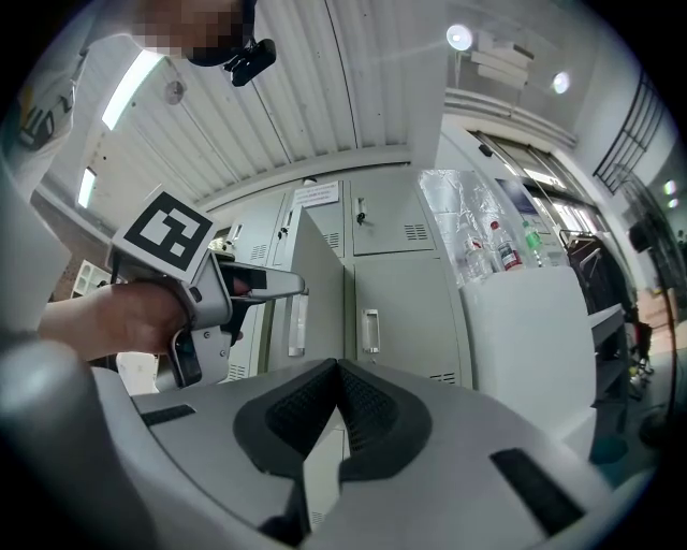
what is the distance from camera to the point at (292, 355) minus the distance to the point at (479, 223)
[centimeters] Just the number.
-32.4
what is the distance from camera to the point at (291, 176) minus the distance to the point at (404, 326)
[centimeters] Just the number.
108.3
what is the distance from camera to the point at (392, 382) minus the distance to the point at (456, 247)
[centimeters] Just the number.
-42.1
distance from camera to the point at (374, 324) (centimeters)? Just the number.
39.9
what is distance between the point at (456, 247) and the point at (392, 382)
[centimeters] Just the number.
58.9
